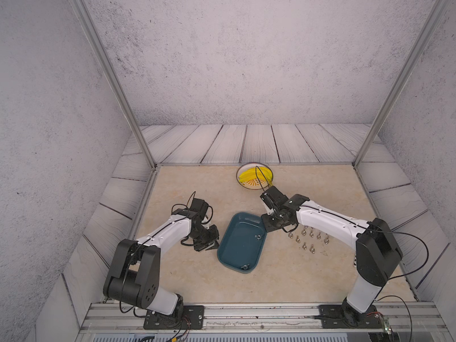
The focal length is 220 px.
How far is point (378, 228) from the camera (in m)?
0.480
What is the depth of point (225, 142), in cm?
116.3
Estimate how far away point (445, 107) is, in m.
0.726
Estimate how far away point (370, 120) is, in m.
1.063
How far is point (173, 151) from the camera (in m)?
1.207
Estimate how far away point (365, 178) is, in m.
1.219
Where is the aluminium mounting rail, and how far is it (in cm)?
(218, 317), 76.1 cm
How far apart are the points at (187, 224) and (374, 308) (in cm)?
71.3
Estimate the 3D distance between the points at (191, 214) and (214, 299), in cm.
36.5
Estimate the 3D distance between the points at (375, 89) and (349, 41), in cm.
25.5
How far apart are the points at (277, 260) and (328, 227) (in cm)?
40.3
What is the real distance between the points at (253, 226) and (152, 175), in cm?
66.8
